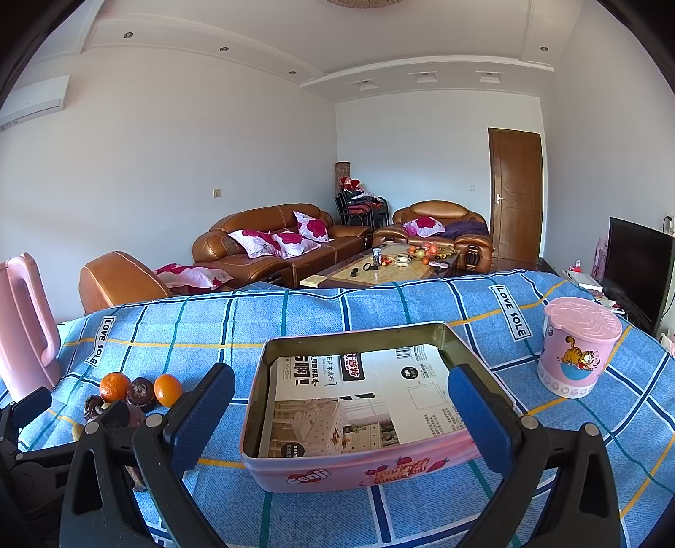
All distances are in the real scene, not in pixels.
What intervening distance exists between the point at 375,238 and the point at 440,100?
2.69 m

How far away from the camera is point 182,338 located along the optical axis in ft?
0.99

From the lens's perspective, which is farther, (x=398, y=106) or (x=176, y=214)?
(x=398, y=106)

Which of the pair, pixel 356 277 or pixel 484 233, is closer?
pixel 356 277

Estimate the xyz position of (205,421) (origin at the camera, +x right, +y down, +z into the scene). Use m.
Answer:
(-0.049, 0.047, 0.076)

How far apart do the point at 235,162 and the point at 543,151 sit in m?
4.48

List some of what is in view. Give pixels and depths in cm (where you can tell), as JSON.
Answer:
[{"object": "pink Garfield cup", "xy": [580, 352]}, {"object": "pink tin box", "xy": [358, 400], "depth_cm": 23.9}]

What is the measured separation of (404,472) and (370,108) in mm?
4910

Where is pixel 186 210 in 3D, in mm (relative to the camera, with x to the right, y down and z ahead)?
(-1522, -795, 2159)

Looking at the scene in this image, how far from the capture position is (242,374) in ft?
0.91

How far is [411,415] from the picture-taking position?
21.3cm

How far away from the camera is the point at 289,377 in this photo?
26.8cm

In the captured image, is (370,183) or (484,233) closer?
(484,233)

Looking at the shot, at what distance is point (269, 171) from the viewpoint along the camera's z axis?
3016 mm

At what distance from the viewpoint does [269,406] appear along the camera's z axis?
0.23 meters

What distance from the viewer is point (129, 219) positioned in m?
1.64

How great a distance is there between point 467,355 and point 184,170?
2.76 m

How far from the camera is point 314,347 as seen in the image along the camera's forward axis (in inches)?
11.10
